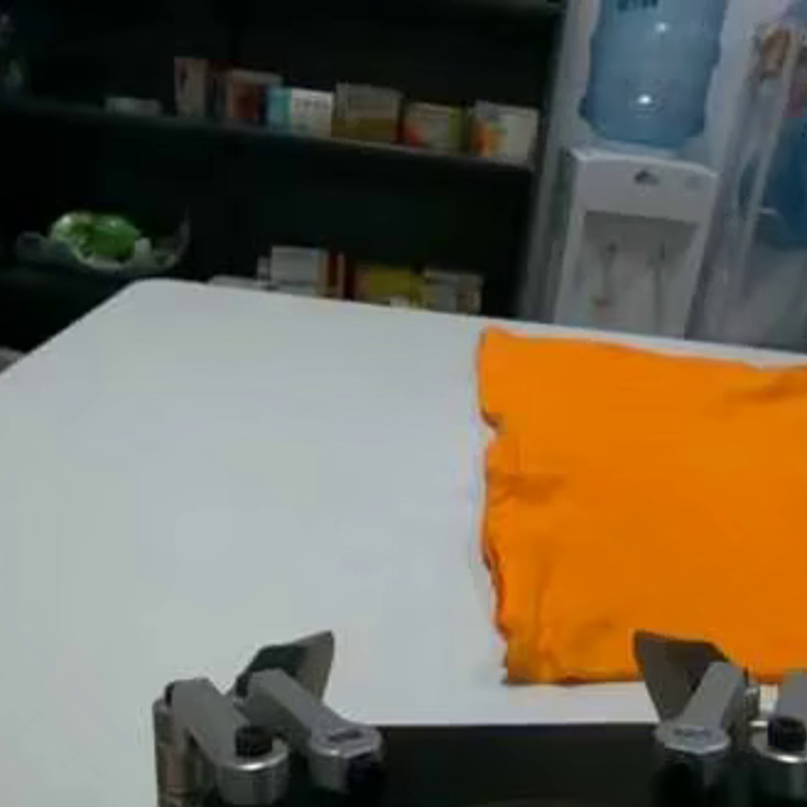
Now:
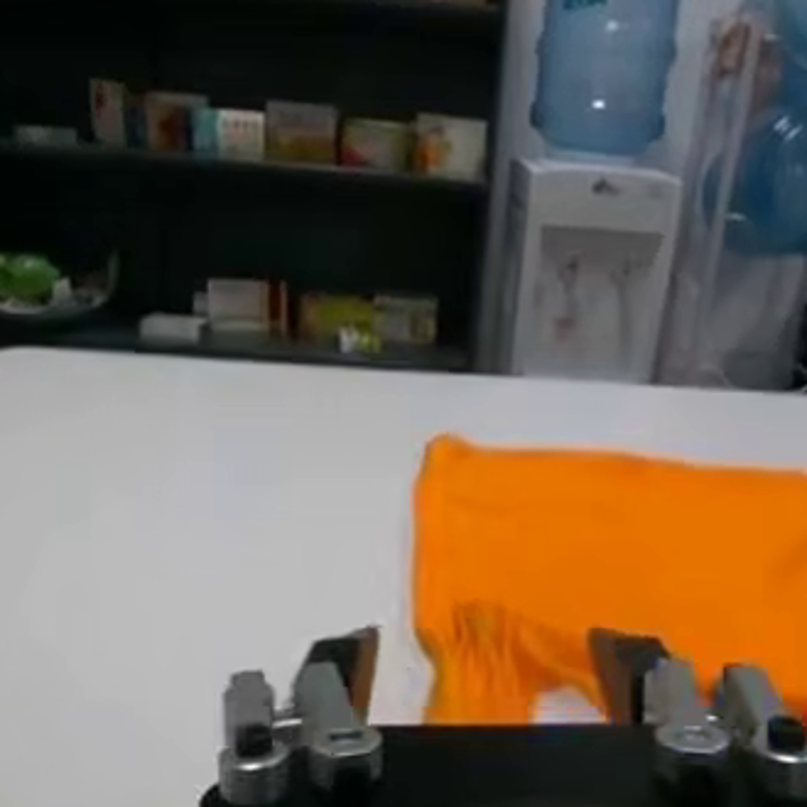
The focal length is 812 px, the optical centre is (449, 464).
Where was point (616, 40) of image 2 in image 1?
[665, 40]
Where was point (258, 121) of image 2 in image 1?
[328, 101]
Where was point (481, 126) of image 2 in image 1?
[534, 115]
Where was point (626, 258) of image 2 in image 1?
[662, 245]
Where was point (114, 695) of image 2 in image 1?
[282, 493]
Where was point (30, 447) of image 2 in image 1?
[186, 349]
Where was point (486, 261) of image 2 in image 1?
[532, 241]
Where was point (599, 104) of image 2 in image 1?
[645, 99]
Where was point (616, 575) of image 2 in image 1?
[630, 456]
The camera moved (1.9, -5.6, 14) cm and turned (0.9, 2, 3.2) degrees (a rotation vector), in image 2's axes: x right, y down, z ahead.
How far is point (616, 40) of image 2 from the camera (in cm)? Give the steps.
Same point in image 1: (665, 40)
Lens distortion: small
With the camera's turn undone = (665, 40) rotated by (-0.9, -2, -3.2) degrees = (610, 49)
Parallax in y = 49 - 40 = 9 px, too small to triangulate
Depth ≈ 147.3 cm
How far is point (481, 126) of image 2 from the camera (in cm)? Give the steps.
Same point in image 1: (534, 115)
Lens distortion: small
With the camera's turn undone = (534, 115) rotated by (-0.9, -2, -3.2) degrees = (486, 128)
Parallax in x = 486 - 481 = 5 px, too small to triangulate
Depth ≈ 156.1 cm
